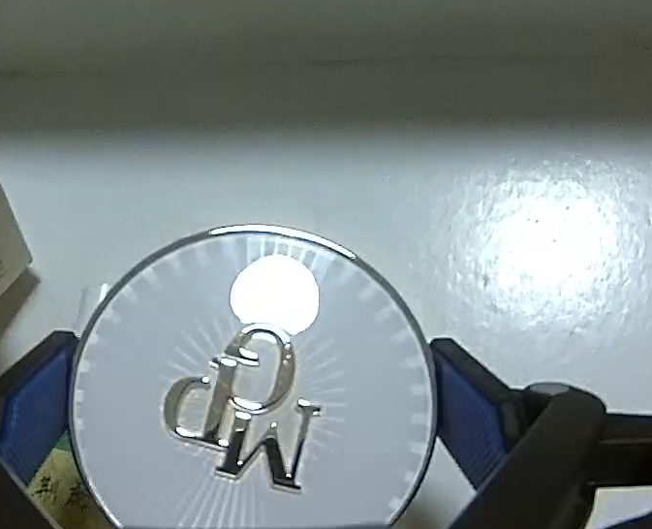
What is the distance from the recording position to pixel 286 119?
0.23 meters

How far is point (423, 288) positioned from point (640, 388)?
0.239ft

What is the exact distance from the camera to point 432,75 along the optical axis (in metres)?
0.23

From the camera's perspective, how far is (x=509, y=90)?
0.751ft

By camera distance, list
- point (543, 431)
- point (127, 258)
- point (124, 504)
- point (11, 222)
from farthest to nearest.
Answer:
point (127, 258) → point (11, 222) → point (124, 504) → point (543, 431)

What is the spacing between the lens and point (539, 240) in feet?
0.70

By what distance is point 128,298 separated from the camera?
5.25 inches

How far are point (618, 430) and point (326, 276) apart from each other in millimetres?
63

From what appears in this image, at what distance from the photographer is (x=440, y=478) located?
0.18 meters

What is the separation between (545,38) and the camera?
222mm

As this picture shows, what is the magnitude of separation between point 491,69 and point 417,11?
34mm

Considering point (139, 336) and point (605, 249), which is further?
point (605, 249)

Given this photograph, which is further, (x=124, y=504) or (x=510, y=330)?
(x=510, y=330)

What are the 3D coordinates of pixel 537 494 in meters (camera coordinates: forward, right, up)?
(0.074, 0.023, -0.025)

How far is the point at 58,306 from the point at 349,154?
0.10 meters

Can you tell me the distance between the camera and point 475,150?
225 mm

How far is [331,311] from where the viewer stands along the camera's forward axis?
134 millimetres

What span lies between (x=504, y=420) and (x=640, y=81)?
16.4cm

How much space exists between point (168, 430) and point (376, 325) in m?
0.04

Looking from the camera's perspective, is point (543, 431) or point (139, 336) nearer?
point (543, 431)

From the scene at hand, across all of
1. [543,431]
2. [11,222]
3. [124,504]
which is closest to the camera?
[543,431]

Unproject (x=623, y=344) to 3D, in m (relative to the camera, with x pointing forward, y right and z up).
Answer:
(0.203, 0.088, -0.025)

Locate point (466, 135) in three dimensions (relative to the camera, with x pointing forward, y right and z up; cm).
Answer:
(22.7, 4.5, 4.0)
